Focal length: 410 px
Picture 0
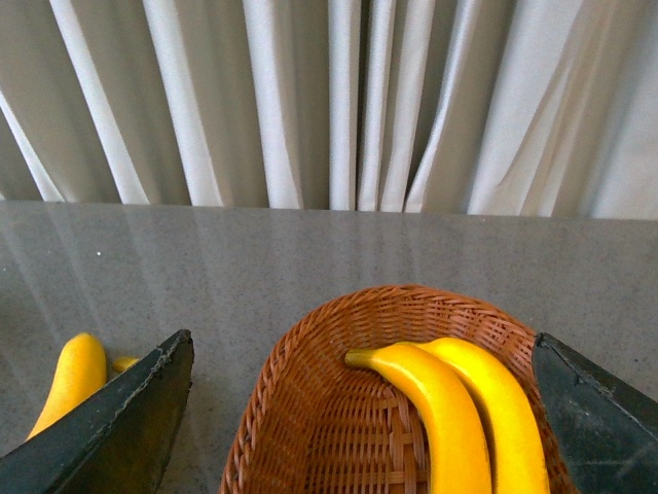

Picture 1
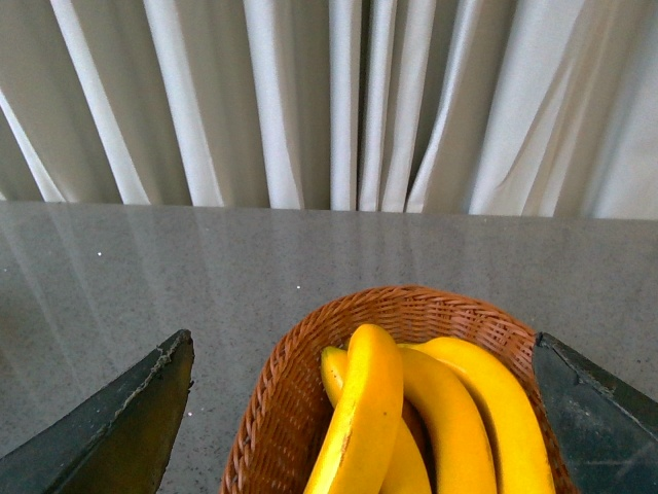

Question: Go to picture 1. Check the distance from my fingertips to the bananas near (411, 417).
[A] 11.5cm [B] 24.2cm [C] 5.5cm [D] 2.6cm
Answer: B

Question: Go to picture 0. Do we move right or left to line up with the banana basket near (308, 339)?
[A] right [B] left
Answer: B

